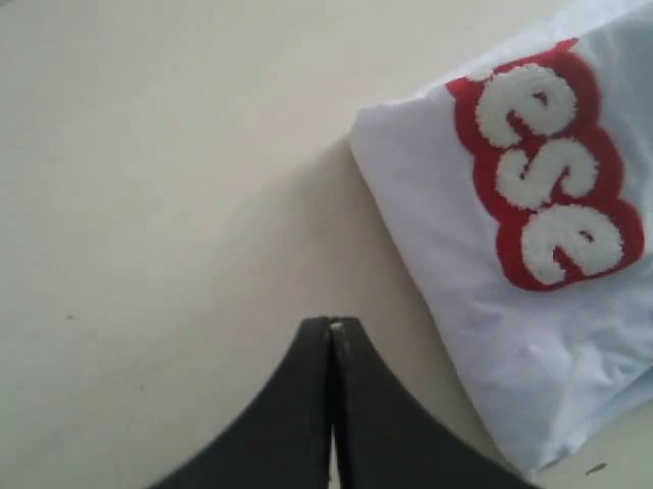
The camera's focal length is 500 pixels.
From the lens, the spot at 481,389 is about 0.293 m away.
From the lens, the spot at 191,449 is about 0.284 m away.
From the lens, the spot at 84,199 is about 0.327 m away.
